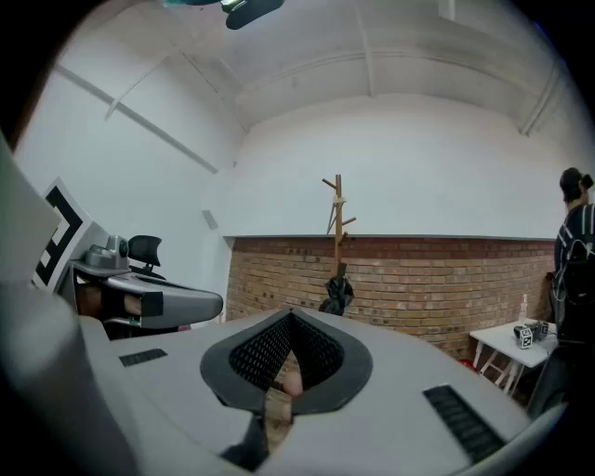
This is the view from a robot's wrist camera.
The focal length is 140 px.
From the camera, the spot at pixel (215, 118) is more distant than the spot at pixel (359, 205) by thirty-eight centimetres.
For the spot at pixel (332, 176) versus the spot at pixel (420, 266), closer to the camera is the spot at pixel (420, 266).
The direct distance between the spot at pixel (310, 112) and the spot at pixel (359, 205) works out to one hundred forty-five centimetres.
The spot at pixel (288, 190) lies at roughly one hundred nineteen centimetres from the camera.
